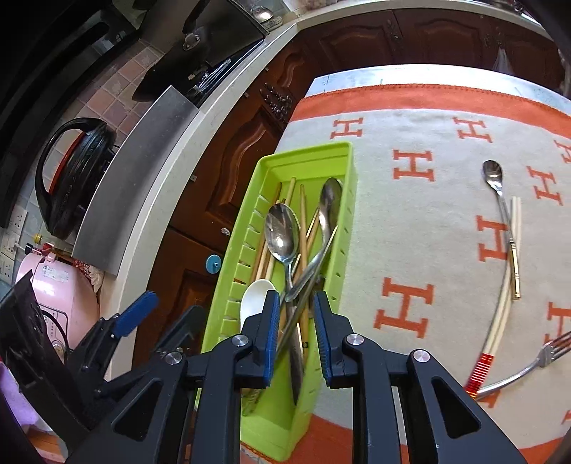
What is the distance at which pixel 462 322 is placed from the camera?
132 millimetres

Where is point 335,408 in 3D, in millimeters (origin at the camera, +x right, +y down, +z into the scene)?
(36, 146, 153)

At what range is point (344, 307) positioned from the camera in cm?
18.9

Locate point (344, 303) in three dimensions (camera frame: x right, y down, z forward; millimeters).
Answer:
(44, 53, 191)

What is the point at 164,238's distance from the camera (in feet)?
1.009

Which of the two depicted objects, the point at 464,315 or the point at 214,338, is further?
the point at 214,338

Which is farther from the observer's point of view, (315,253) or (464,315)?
(315,253)

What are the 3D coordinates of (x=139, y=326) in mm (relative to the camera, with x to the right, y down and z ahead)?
(-247, 129, 265)

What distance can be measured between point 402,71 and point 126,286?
0.577 meters

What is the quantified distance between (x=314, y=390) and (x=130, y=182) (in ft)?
1.246

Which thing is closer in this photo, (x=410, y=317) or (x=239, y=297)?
(x=410, y=317)

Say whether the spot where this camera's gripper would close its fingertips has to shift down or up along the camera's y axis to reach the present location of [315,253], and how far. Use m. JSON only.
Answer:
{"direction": "up", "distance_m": 0.028}

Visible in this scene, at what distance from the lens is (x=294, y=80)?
0.545 metres

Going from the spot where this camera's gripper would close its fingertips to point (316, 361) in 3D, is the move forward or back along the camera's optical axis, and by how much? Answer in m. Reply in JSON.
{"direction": "forward", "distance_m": 0.021}

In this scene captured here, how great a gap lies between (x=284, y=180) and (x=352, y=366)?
0.817 ft

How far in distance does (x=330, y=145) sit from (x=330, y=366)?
0.668 feet

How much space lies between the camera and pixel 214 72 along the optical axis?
0.478 metres

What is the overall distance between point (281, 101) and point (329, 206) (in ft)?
1.536

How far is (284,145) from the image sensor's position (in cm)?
32.1

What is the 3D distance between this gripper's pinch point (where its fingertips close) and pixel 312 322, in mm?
73

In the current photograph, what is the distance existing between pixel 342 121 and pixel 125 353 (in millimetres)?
480

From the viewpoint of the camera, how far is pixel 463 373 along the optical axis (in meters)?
0.114

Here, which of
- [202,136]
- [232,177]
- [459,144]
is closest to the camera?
[459,144]

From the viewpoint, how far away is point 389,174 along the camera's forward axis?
0.215 metres

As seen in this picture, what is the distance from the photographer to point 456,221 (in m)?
0.162

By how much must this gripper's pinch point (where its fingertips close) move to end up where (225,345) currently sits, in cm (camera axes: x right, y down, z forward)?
(-2.8, 0.2, -5.5)

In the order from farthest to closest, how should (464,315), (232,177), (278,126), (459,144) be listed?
(278,126), (232,177), (459,144), (464,315)
